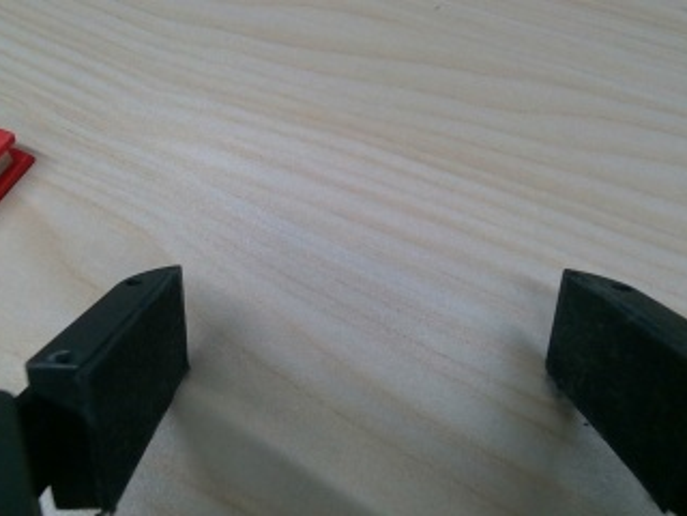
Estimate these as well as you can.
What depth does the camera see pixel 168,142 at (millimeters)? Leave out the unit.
130
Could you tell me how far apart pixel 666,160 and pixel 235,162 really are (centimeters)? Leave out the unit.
12.1
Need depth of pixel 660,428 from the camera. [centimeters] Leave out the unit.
6.6
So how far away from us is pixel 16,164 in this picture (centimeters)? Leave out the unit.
12.2
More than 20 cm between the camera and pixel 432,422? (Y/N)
N
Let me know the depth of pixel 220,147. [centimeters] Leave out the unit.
13.0
